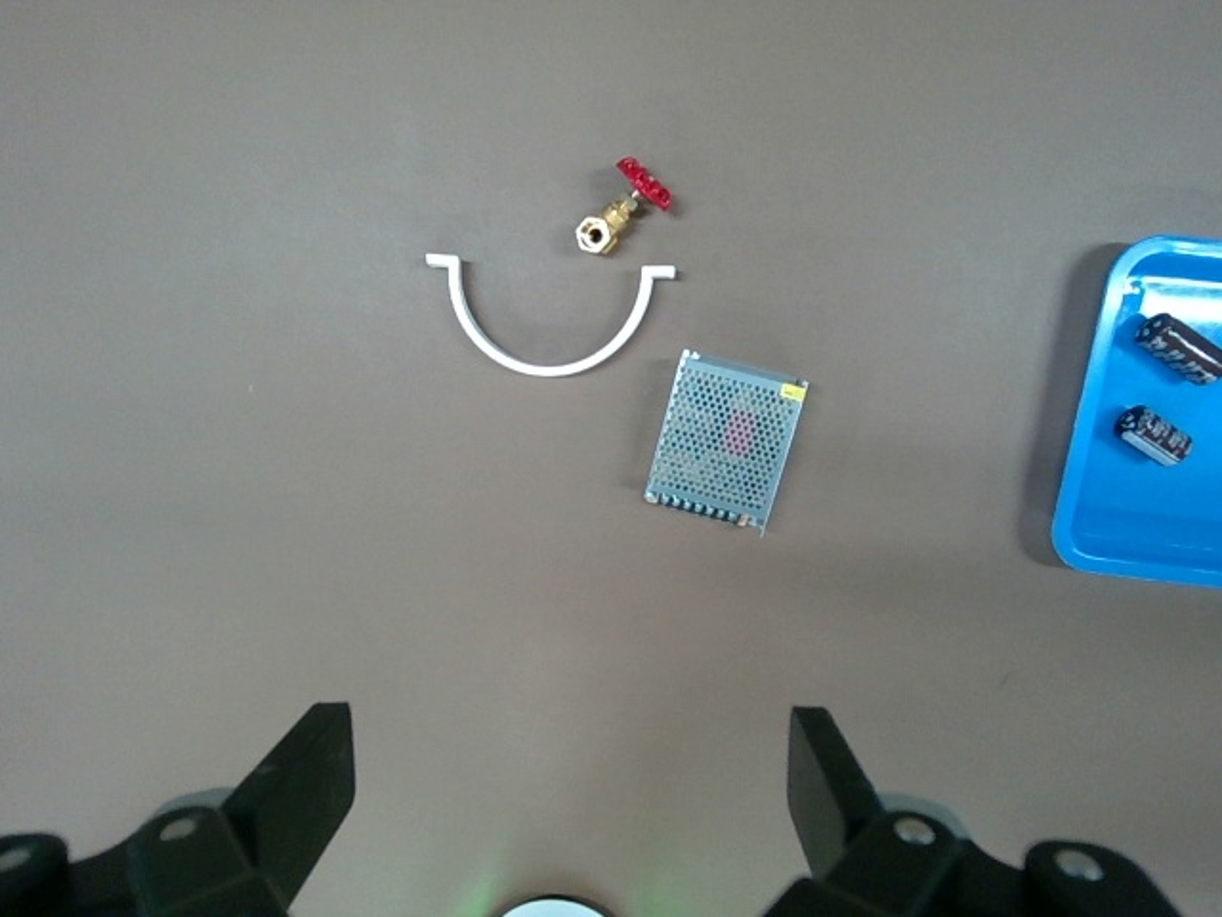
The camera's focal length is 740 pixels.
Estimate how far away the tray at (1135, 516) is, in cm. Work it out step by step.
Physical size ~ 26.0 cm
Opposite edges: (1137, 245), (1137, 575)
Size in the image = 575 - 245 = 330 px
Distance from the camera = focal length * physical size / size in the image = 740 * 26.0 / 330 = 58.3 cm
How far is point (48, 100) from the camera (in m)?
0.603
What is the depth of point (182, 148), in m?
0.604
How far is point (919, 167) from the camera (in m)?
0.576
